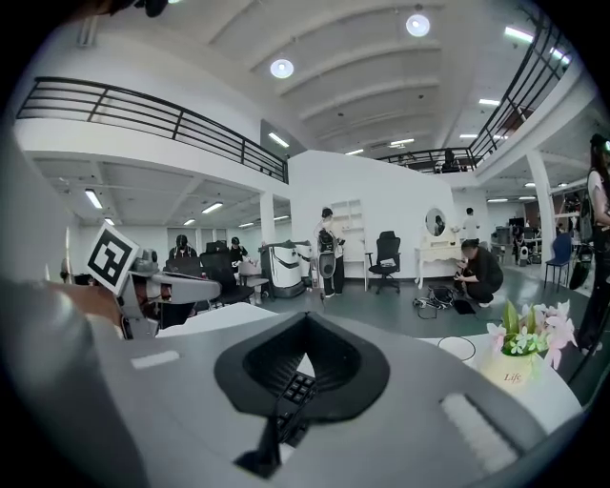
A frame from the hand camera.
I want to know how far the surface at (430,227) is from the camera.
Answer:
2.359m from the camera.
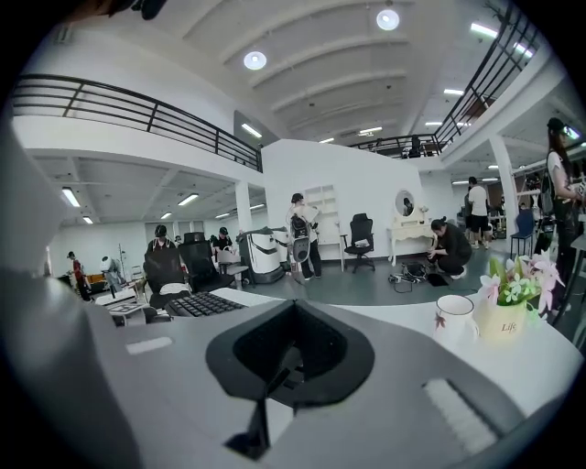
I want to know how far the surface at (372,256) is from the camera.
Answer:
2.794m from the camera.
